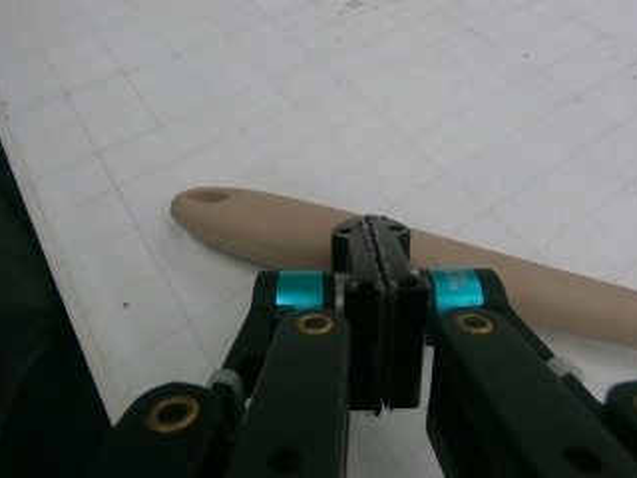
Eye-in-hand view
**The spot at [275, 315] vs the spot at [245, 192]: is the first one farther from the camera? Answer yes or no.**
No.

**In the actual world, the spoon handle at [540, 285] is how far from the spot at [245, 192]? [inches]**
3.2 in.

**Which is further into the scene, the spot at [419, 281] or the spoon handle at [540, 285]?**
The spoon handle at [540, 285].

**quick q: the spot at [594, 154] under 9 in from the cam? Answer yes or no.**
Yes.

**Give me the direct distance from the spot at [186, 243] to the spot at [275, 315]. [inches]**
2.6 in.

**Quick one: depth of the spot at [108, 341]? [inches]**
4.7 in.

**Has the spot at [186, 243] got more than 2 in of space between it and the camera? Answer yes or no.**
Yes.

